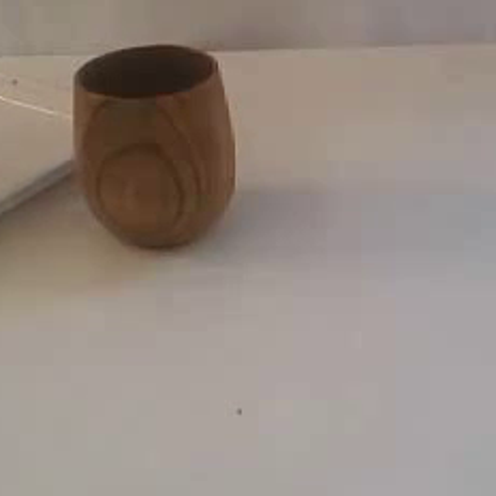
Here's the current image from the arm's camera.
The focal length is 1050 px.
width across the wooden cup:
7.1 cm
